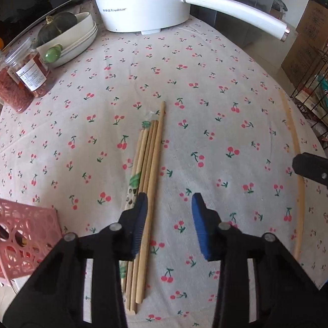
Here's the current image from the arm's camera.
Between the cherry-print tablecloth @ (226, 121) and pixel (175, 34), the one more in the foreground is the cherry-print tablecloth @ (226, 121).
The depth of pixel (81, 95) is 200 millimeters.
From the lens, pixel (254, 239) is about 68 millimeters away.
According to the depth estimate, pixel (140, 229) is 91 millimeters from the camera.
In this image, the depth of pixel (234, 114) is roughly 178 millimeters.
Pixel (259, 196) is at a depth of 145 millimeters.
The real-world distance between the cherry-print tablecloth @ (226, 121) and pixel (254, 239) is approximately 145 millimeters.
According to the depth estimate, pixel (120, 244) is 73 millimeters from the camera.
